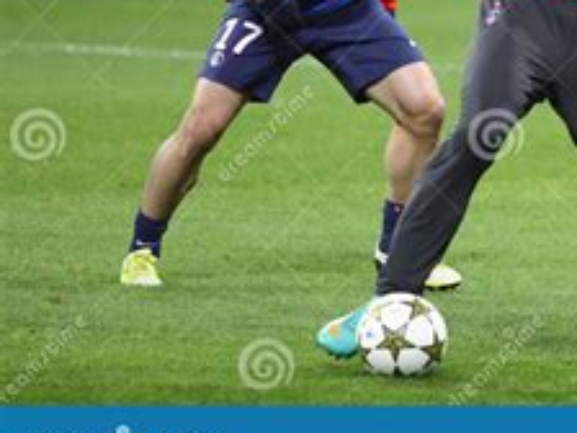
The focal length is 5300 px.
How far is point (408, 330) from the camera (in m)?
16.281
